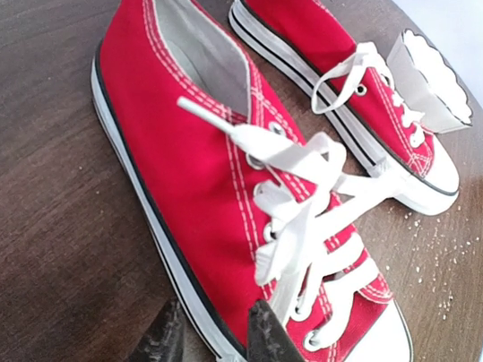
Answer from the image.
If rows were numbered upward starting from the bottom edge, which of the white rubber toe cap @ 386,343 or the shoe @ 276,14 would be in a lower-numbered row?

The white rubber toe cap

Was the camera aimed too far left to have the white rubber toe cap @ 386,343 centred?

Yes

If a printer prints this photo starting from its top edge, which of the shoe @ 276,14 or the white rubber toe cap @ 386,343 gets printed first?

The shoe

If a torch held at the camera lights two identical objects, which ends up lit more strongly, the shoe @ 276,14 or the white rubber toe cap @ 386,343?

The white rubber toe cap

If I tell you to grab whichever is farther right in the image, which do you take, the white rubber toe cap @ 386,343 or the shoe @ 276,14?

The white rubber toe cap

